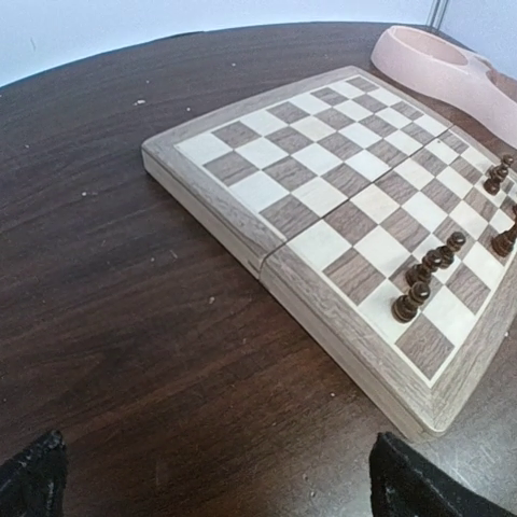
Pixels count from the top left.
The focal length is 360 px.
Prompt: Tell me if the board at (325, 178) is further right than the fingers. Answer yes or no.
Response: Yes

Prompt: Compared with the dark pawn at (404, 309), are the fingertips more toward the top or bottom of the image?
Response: Bottom

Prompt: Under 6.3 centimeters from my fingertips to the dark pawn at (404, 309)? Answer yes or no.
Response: No

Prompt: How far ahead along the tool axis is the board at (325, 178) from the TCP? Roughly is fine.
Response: 19 centimeters

